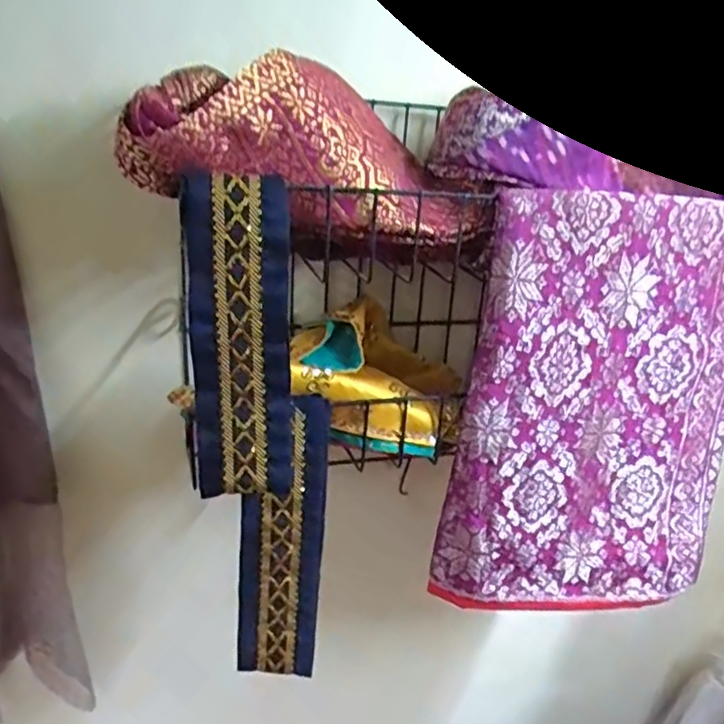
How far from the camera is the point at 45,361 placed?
1.346 feet

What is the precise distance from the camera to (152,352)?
1.458 feet

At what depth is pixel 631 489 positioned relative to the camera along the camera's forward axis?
17.55 inches

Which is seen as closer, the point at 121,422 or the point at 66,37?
the point at 66,37

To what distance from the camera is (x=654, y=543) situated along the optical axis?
17.92 inches

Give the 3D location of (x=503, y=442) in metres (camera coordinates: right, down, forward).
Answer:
(0.093, 0.053, 0.404)

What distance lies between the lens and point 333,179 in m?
0.34

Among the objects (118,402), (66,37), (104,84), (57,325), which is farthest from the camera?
(118,402)

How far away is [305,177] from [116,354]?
19.7 centimetres

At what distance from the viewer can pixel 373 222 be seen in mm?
346

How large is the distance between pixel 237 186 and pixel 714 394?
0.36 meters

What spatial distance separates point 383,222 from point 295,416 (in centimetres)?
12.3

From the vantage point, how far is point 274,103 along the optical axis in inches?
12.69

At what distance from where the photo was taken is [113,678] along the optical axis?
587 mm

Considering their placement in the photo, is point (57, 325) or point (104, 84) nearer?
point (104, 84)

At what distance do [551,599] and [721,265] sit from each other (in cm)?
26.3

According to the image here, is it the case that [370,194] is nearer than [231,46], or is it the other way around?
[370,194]

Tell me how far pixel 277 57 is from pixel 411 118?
0.14 metres

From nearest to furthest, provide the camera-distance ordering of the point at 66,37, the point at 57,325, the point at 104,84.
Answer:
the point at 66,37 < the point at 104,84 < the point at 57,325

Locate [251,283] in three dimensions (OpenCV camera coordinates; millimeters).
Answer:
(-56, -40, 314)

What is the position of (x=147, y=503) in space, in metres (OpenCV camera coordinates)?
(-0.168, 0.111, 0.480)

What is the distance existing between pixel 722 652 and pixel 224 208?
2.438ft

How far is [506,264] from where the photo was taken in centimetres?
36.8
